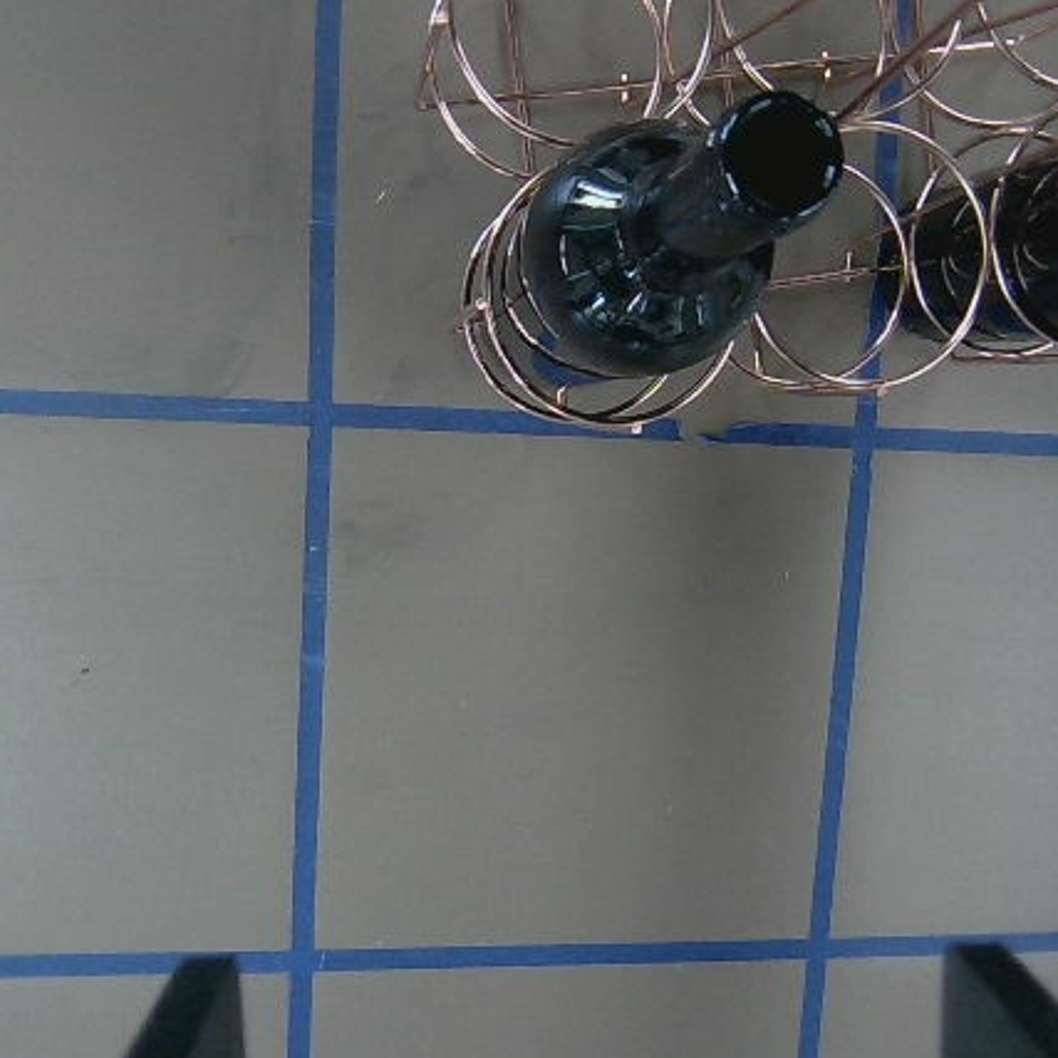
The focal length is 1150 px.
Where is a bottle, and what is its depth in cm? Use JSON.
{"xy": [655, 224], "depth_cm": 28.4}
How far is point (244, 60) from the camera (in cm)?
45.0
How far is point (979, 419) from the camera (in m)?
0.512
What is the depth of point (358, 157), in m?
0.461
